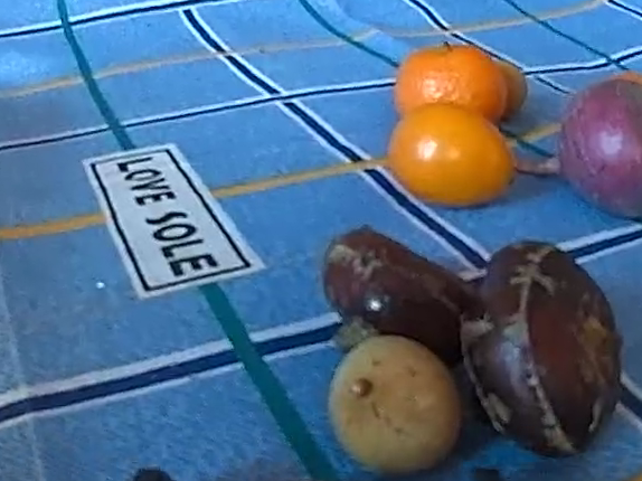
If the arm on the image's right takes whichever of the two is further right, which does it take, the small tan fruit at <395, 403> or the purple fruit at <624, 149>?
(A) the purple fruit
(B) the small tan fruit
A

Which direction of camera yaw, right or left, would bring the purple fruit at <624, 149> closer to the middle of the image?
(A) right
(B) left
A

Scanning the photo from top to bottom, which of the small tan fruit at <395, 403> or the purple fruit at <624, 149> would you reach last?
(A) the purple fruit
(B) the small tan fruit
B

